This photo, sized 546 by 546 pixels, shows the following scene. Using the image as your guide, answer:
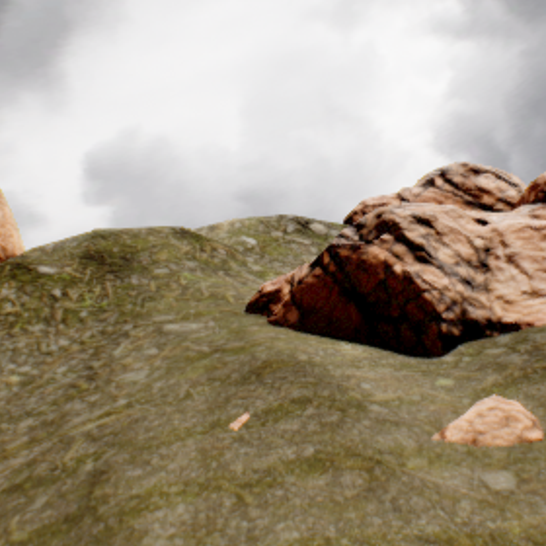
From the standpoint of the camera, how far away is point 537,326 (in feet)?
73.9

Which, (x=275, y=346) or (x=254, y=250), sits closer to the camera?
(x=275, y=346)

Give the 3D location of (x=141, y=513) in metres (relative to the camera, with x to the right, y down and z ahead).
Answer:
(-2.99, 5.44, 16.18)

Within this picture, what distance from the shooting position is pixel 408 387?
67.2ft

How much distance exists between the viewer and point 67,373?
3023 cm

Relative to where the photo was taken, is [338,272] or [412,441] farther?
[338,272]

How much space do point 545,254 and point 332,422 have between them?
1321 centimetres

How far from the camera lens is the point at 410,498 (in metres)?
14.5

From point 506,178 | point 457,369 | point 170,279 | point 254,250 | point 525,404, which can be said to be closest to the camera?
point 525,404

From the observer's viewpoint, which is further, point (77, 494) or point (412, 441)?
point (77, 494)

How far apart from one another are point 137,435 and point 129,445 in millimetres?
612

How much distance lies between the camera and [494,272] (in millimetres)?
26071

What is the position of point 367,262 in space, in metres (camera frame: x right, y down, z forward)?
(4.26, -0.62, 27.62)

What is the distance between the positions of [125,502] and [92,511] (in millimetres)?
813

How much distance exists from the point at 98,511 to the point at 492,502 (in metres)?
9.28

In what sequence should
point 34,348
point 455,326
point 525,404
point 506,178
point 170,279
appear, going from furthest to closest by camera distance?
1. point 506,178
2. point 170,279
3. point 34,348
4. point 455,326
5. point 525,404

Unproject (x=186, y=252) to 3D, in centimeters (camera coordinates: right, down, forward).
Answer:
(-580, -171, 4390)

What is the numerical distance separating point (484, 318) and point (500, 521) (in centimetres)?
1127

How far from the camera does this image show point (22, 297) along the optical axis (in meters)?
39.0

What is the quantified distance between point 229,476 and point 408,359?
9100 mm

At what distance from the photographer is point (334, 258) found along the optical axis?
29.0 metres

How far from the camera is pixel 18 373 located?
103ft

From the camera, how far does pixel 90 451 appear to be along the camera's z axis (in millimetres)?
20678
